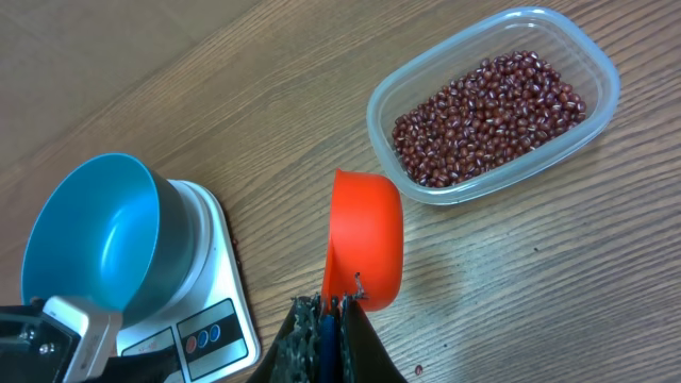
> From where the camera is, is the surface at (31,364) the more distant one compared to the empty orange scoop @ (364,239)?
Yes
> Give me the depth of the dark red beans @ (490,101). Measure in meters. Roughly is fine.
Around 0.27 meters
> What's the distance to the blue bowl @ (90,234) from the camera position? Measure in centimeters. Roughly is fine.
Around 36 centimeters
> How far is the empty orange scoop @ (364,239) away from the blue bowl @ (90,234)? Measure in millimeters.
Around 365 millimeters
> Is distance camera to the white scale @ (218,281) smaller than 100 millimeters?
No
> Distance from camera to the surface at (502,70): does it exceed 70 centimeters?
No
